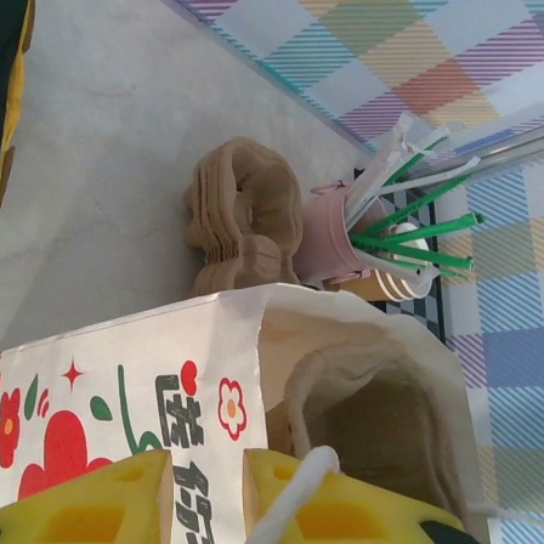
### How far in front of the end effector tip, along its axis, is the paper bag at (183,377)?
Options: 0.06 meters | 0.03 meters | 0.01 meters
0.06 meters

